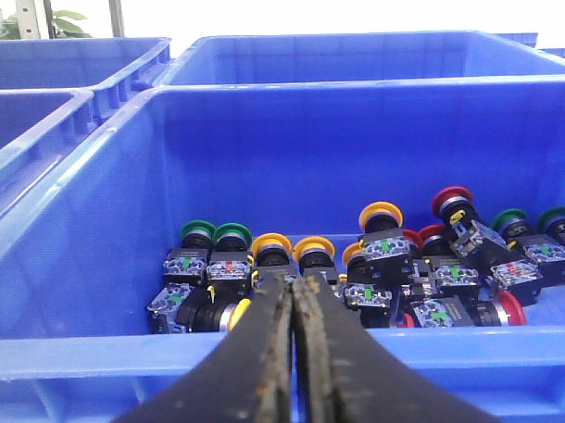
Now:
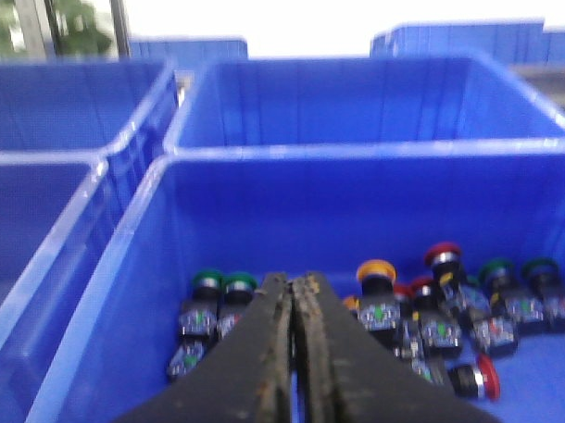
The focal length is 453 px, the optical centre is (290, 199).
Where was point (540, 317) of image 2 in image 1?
[563, 259]
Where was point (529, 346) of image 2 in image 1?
[553, 294]
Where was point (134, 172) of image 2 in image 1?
hidden
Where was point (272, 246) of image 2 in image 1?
[268, 196]
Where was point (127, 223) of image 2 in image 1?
[104, 131]
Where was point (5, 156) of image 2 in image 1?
out of view
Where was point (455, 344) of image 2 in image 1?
[472, 284]
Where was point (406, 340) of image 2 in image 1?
[416, 278]
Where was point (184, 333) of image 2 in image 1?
[169, 275]
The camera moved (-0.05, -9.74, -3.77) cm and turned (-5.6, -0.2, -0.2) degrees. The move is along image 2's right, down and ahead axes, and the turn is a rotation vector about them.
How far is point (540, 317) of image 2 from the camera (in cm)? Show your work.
Match in image 1: (563, 259)
Lens distortion: small
With the camera's turn undone = (563, 259) rotated by (5.6, 0.2, 0.2) degrees = (563, 215)
Disparity in y = 215 - 317 = -102 px
Pixels from centre = 215 - 199 = 16 px
Depth = (focal length * move down - pixels from centre * move ahead) / disparity = (453 * (-9.74) - 16 * (-3.77)) / (-102) = (-4412.22 - (-60.32)) / (-102) = -4351.9 / (-102) = 42.7 cm
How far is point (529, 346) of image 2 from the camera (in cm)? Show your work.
Match in image 1: (553, 294)
Lens distortion: small
With the camera's turn undone = (553, 294) rotated by (5.6, 0.2, 0.2) degrees = (551, 250)
Disparity in y = 250 - 346 = -96 px
Pixels from centre = 250 - 199 = 51 px
Depth = (focal length * move down - pixels from centre * move ahead) / disparity = (453 * (-9.74) - 51 * (-3.77)) / (-96) = (-4412.22 - (-192.27)) / (-96) = -4219.95 / (-96) = 44.0 cm
